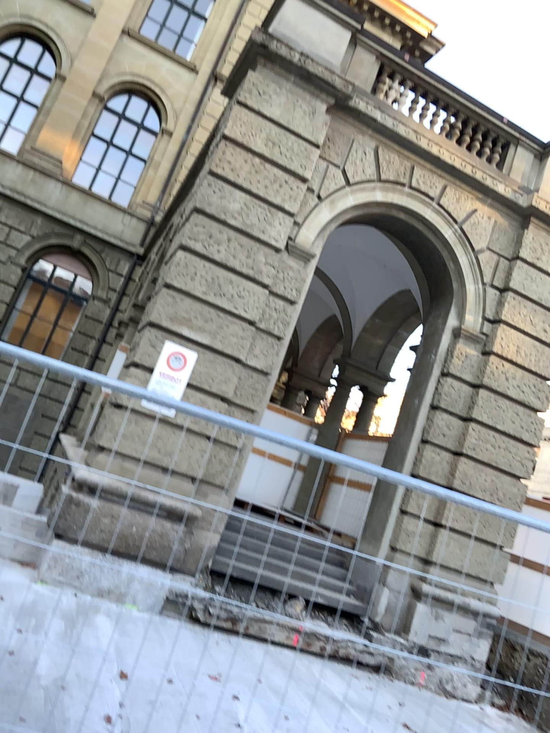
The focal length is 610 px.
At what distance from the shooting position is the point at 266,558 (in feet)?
7.30

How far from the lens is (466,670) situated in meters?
2.25

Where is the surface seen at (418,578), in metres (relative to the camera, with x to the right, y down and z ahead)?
(0.54, 0.82, 2.28)

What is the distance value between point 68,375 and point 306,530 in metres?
1.04

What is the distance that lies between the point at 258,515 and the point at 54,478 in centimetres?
74

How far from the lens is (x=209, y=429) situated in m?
2.26

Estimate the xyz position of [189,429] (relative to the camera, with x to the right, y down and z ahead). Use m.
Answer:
(-0.31, 0.26, 2.26)

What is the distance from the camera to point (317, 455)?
2260 millimetres

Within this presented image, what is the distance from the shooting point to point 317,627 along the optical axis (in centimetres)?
220

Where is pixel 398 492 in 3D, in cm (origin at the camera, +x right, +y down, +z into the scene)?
(47, 51, 233)

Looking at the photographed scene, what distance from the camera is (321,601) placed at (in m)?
2.23

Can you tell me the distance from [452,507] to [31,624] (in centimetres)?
156

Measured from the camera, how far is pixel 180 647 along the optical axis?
217cm

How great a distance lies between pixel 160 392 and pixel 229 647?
3.11ft

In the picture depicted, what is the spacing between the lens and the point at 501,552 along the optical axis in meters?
2.37

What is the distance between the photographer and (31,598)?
2.07m
